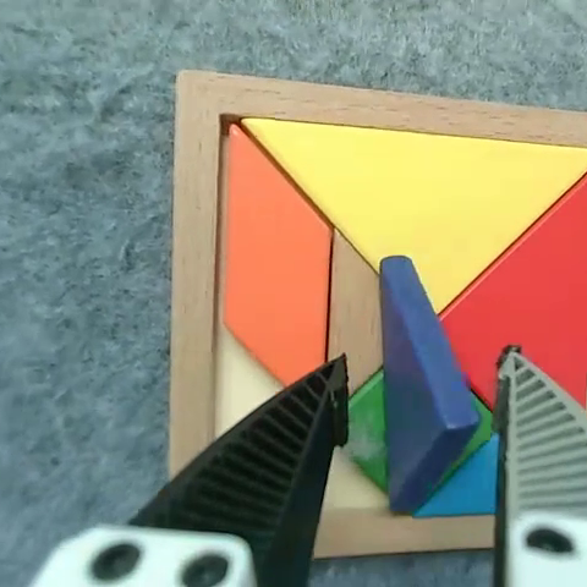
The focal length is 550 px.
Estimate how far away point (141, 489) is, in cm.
14.1
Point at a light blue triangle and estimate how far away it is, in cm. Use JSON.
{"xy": [471, 489], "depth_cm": 14.8}
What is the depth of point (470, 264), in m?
0.143
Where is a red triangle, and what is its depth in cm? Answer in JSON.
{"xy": [539, 299], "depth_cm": 14.8}
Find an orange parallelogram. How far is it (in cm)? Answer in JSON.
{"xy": [275, 268], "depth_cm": 13.5}
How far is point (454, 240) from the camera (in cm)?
14.3
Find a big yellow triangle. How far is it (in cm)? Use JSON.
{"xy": [434, 196], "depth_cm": 14.1}
